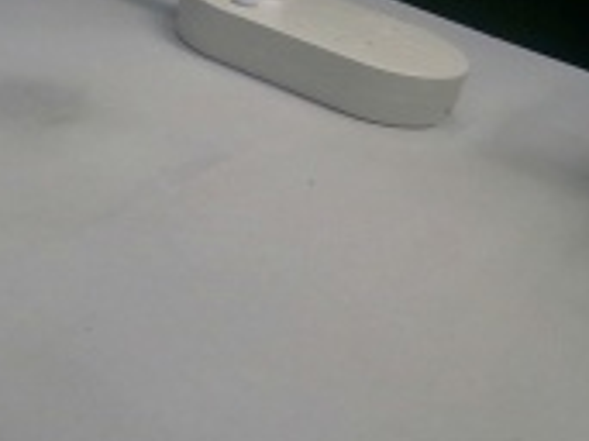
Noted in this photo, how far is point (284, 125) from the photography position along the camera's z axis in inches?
15.15

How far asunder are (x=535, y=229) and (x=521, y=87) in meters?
0.197

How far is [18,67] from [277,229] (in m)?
0.172

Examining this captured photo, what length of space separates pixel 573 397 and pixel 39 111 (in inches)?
9.80

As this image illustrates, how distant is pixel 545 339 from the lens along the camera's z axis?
10.89 inches

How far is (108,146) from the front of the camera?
32.4 centimetres

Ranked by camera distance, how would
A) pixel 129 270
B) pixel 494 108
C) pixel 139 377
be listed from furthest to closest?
1. pixel 494 108
2. pixel 129 270
3. pixel 139 377

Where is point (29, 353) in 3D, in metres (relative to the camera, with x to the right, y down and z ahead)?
(-0.076, 0.038, 0.207)

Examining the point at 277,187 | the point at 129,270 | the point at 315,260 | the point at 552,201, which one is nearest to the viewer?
the point at 129,270

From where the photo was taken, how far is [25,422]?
18.6 centimetres

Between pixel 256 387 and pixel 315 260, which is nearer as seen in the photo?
pixel 256 387

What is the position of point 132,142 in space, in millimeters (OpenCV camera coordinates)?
(-73, -34, 331)

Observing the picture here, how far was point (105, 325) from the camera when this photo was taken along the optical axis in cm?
22.4

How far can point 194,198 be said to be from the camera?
30.3 cm

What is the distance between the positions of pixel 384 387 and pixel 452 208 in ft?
0.449

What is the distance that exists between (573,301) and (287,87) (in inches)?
7.68

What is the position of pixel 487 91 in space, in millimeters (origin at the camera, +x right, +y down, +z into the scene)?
(122, -82, 499)

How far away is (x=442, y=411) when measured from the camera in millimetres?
229

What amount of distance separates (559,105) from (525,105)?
0.030m

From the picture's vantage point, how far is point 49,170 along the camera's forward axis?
29.6 centimetres

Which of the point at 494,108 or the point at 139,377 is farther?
the point at 494,108

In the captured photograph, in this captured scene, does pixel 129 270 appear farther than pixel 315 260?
No

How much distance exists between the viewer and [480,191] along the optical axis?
1.222 feet
